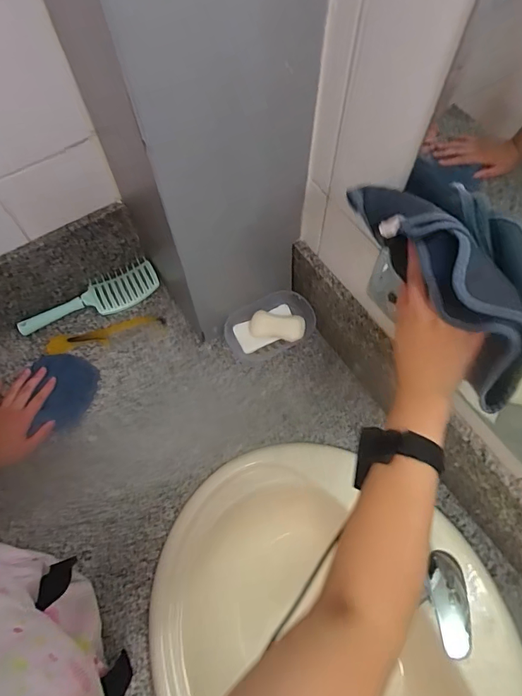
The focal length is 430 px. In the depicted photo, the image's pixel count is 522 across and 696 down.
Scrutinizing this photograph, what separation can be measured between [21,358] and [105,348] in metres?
0.14

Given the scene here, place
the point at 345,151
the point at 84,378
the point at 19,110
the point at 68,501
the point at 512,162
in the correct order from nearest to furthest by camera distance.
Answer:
the point at 345,151, the point at 19,110, the point at 68,501, the point at 84,378, the point at 512,162

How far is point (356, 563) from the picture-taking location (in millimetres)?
360

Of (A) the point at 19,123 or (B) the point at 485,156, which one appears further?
(B) the point at 485,156

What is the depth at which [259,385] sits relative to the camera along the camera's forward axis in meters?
0.73

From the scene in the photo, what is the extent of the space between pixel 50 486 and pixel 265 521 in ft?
1.14

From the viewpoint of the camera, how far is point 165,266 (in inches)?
32.69

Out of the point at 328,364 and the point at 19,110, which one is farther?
the point at 328,364

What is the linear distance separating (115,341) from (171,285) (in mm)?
139

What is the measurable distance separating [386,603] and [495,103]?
4.170 ft

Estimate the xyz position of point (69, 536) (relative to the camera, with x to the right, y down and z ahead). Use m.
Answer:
(-0.276, 0.272, 0.624)

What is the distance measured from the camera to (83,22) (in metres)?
0.46

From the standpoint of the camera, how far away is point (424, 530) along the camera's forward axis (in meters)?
0.36

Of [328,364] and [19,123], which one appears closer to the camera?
[19,123]

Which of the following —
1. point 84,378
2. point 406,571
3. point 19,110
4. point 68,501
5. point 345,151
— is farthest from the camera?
point 84,378

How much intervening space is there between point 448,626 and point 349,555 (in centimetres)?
26.6

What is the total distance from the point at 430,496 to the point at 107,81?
1.925ft

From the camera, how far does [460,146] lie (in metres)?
0.91

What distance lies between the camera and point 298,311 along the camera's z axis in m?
0.75

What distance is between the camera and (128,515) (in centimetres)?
64.1

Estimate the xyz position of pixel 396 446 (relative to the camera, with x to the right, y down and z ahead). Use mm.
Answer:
(129, 94, 412)

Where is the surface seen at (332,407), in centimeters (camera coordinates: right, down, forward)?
(11.7, 9.7, 70.6)

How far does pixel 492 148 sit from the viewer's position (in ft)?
2.94
